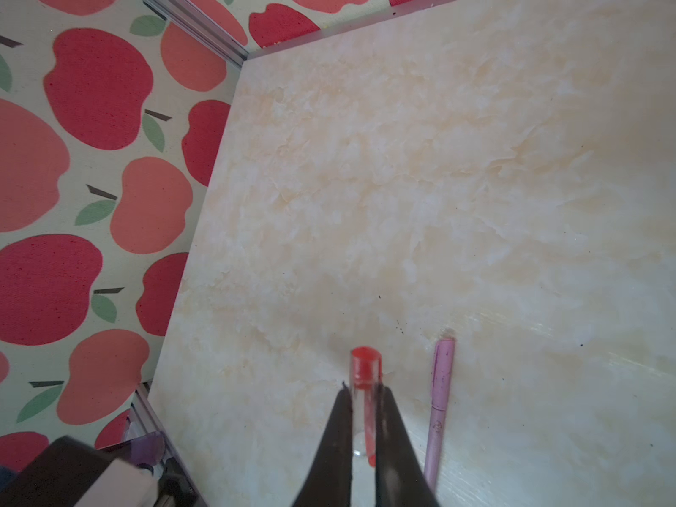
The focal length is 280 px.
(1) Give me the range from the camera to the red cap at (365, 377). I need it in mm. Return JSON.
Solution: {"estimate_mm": 96}
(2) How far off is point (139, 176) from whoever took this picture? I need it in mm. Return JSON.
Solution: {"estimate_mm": 596}
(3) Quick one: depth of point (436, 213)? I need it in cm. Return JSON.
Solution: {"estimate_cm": 29.0}
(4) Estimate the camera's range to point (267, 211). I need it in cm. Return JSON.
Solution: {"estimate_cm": 48.2}
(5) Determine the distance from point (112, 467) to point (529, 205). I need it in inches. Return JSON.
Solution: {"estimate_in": 12.2}
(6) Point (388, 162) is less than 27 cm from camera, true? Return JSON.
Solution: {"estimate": false}
